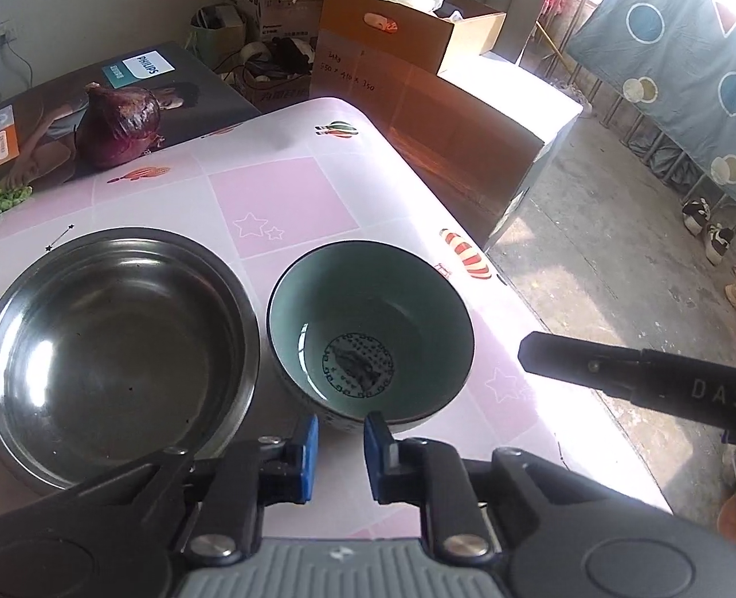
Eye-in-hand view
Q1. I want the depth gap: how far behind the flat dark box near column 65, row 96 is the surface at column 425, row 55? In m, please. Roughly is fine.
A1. Something like 0.26 metres.

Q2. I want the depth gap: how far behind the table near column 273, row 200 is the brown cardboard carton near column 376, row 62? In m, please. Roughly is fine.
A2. Something like 0.46 metres.

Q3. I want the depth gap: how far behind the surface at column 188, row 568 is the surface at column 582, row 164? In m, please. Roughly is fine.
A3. Something like 1.49 metres.

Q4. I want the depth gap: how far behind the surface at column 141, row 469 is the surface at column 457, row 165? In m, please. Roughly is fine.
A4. Something like 0.77 metres.

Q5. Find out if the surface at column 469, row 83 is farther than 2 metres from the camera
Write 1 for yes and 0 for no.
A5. 0

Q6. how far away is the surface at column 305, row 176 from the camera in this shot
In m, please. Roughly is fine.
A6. Roughly 0.36 metres from the viewpoint.

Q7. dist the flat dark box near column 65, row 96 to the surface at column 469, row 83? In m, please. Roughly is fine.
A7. ~0.72 metres

